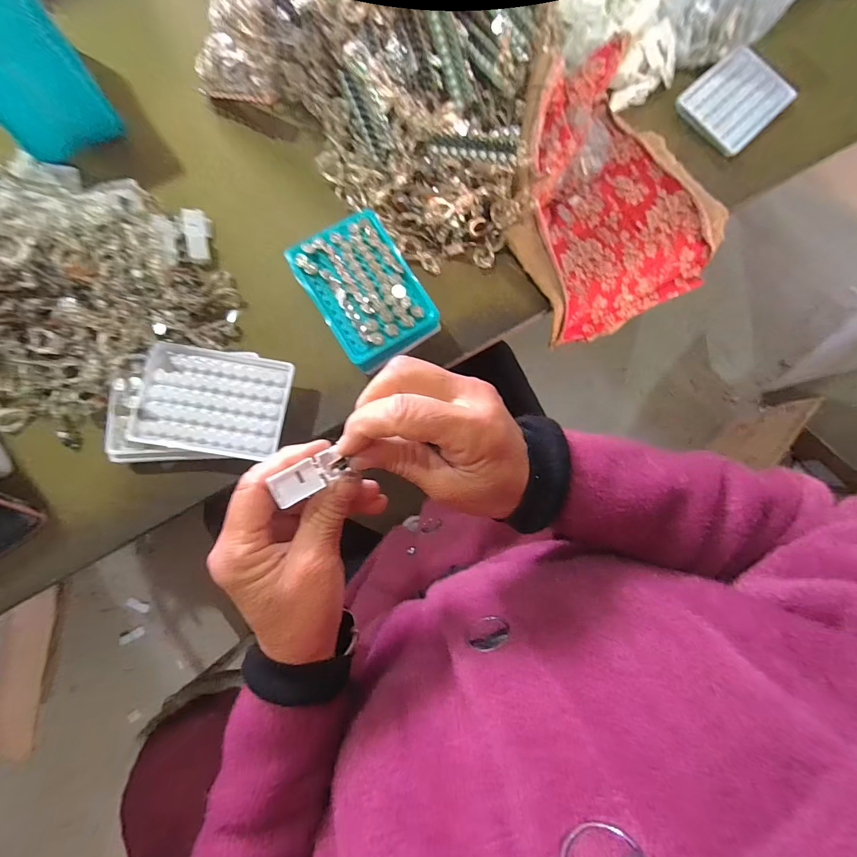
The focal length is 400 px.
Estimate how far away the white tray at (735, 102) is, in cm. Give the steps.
Opposite edges: (697, 133), (768, 64)
Actual size ≈ 12.3 cm
Size in the image = √((768 − 697)² + (133 − 64)²) = 99 px
Distance from the camera = focal length × actual size ÷ size in the image = 400 × 12.3 ÷ 99 = 49.7 cm
